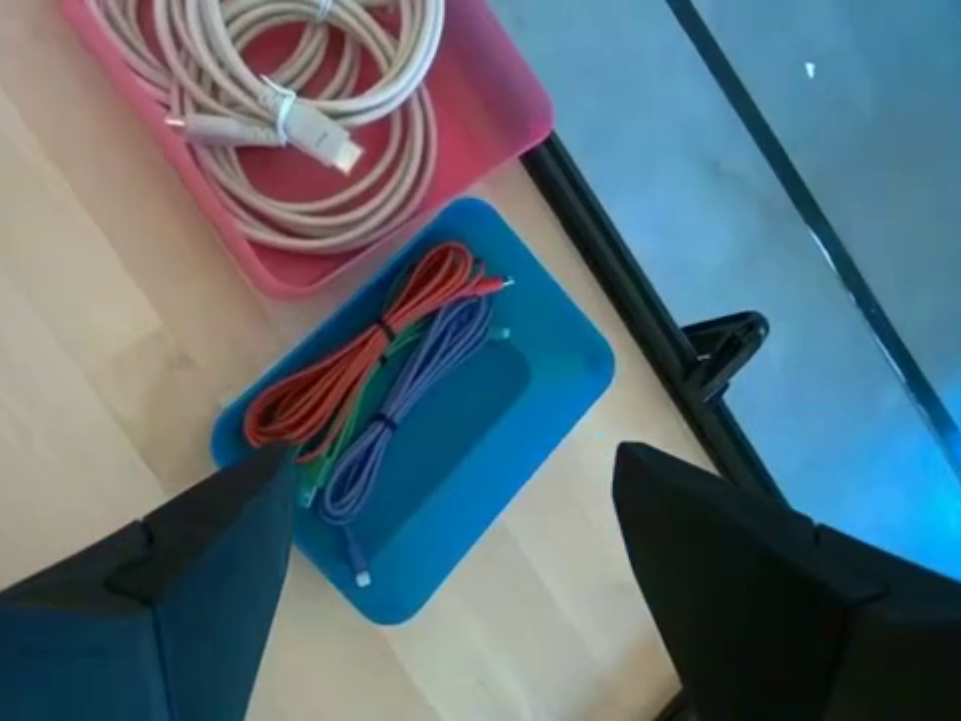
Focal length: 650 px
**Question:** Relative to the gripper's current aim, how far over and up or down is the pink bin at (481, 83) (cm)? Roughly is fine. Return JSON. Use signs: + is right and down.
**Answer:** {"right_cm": 4, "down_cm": -7}

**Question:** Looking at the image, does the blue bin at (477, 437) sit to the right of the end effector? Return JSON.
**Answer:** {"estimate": true}

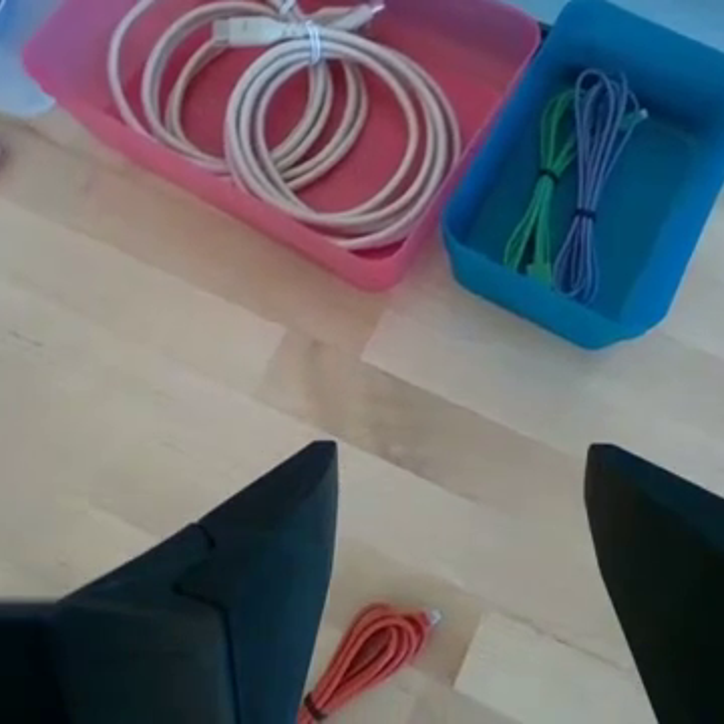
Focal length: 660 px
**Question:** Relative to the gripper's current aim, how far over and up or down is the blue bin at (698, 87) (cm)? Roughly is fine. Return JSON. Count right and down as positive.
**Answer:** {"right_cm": 17, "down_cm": -7}

